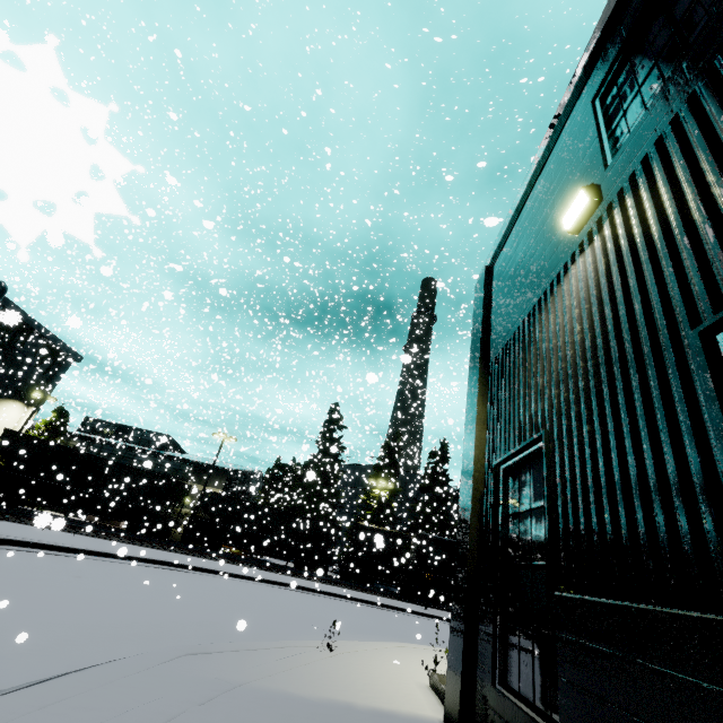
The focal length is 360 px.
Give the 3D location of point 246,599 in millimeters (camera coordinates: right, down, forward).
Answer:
(-4054, 8408, 12781)

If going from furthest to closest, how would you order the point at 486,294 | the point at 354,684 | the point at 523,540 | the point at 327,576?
1. the point at 327,576
2. the point at 486,294
3. the point at 354,684
4. the point at 523,540

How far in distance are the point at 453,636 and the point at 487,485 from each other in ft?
6.94

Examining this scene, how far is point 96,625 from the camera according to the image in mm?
6227

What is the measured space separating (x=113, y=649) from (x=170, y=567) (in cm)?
1222

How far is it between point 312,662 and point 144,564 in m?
12.3

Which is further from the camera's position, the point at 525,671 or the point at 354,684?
the point at 354,684

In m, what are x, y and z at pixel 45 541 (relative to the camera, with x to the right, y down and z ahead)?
(-10.99, 6.27, 12.59)

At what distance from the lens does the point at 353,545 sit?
106 feet

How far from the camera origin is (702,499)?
6.69 ft

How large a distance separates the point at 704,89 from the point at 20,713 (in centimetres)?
698

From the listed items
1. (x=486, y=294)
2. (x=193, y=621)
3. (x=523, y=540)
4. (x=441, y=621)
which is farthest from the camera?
(x=441, y=621)

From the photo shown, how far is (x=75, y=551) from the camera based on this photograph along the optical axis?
1312 cm

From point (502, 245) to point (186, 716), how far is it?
8.31 m

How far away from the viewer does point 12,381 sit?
117ft

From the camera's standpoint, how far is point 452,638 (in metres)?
5.09

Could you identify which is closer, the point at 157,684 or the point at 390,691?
the point at 157,684

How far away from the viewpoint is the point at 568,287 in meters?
4.18

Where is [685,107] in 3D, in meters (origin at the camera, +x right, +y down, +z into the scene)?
(2.54, -1.99, 2.84)

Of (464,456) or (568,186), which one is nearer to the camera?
(568,186)

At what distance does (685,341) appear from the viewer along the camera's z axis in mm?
2381

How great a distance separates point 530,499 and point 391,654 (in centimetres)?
633

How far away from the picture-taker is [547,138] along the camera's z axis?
221 inches
